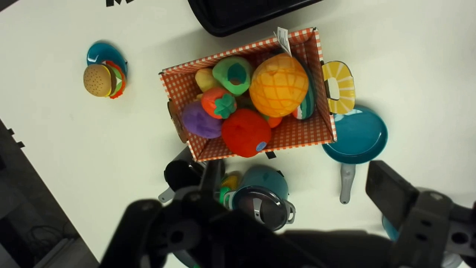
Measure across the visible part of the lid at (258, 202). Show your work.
Physical span ≈ 11.1 cm
Edges: (238, 190), (287, 219)
Apparent span = √((287 - 238)² + (219 - 190)²) = 57 px
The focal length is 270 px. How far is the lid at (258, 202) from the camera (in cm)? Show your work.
Depth = focal length × physical span / apparent span = 270 × 11.1 / 57 = 52.6 cm
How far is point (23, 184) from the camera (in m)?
2.12
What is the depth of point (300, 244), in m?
0.09
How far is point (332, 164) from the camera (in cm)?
56.5
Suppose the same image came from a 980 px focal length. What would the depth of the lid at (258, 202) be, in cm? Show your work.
Depth = focal length × physical span / apparent span = 980 × 11.1 / 57 = 190.8 cm
